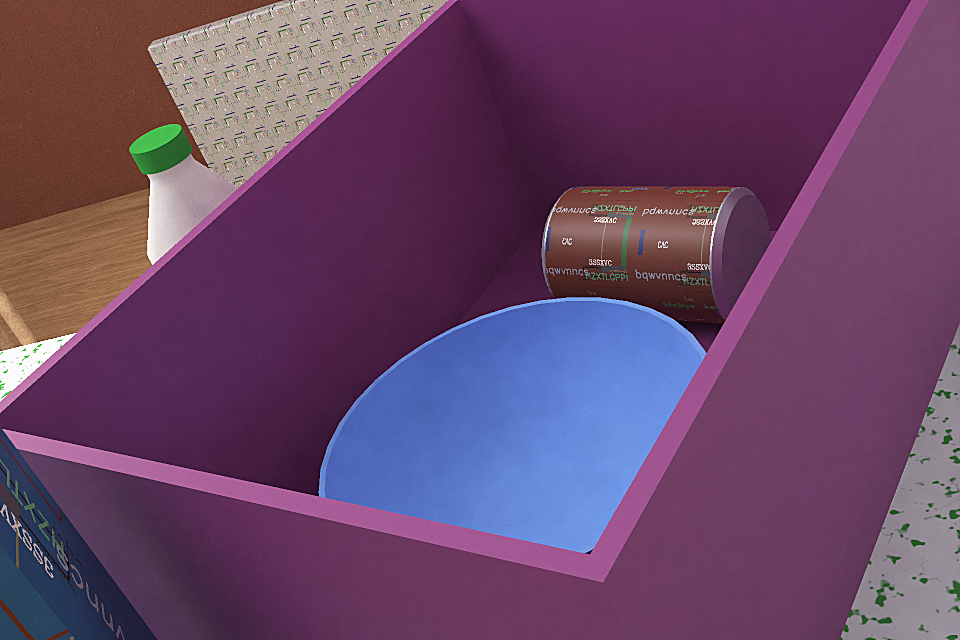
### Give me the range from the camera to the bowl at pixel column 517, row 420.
Somewhere near 616 mm.

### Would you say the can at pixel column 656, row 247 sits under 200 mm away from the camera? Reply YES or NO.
NO

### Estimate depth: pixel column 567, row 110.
About 722 mm.

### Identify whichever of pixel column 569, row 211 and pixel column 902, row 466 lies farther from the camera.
Pixel column 569, row 211 is the more distant one.

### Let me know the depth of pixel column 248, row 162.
About 2748 mm.

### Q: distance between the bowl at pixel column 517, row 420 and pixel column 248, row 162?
roughly 2247 mm

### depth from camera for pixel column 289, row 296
It's 611 mm away.

